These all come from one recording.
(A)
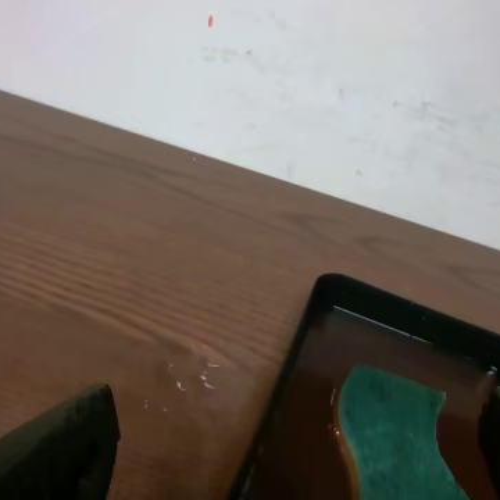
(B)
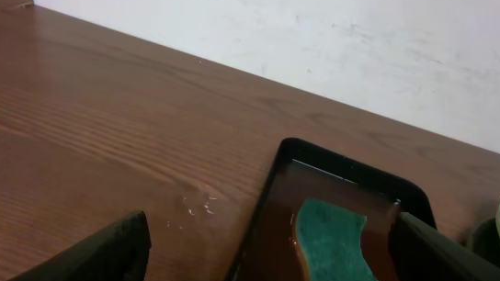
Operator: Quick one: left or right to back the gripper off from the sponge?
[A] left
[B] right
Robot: A
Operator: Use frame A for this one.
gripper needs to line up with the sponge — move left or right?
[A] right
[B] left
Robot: A
